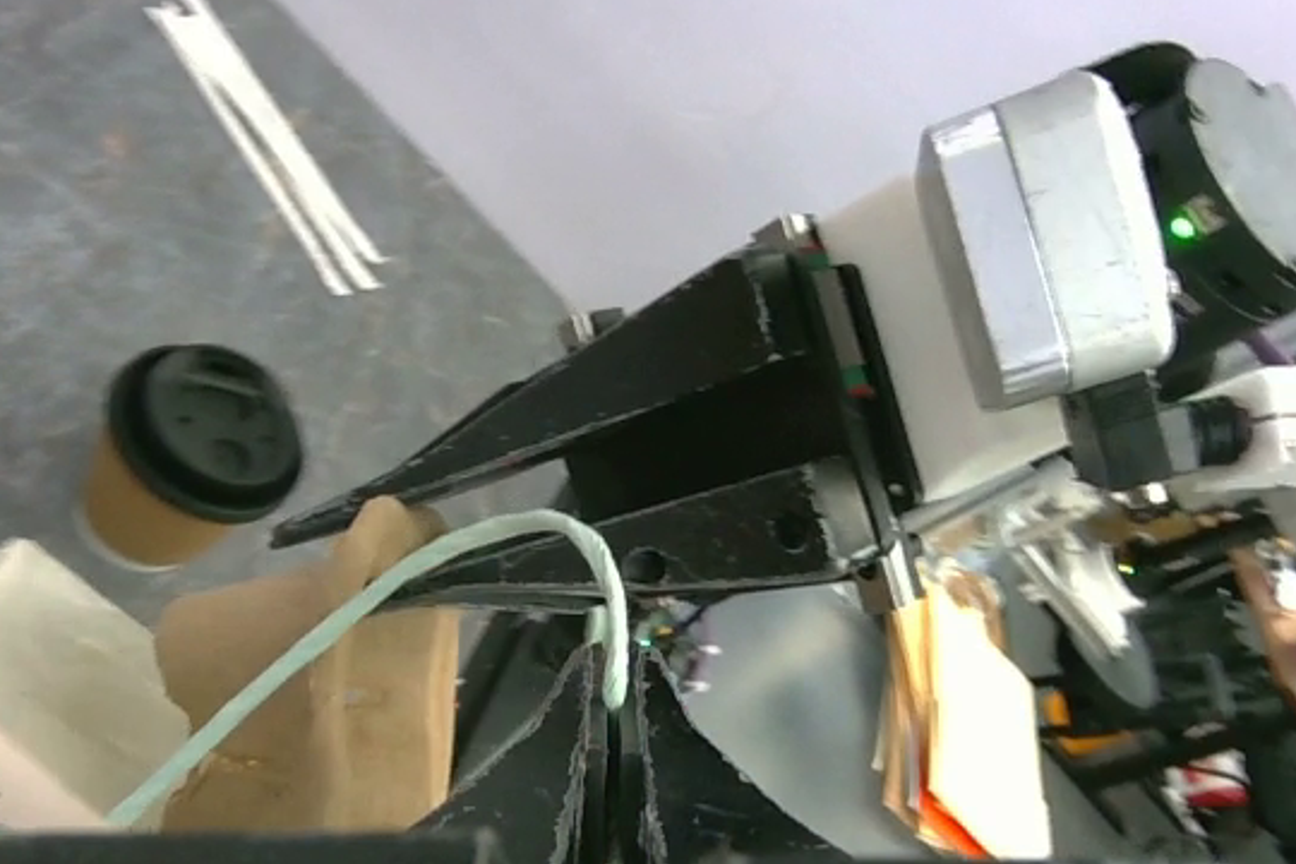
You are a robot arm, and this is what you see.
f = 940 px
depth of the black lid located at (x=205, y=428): 16.2 inches
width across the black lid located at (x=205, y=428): 3.1 inches
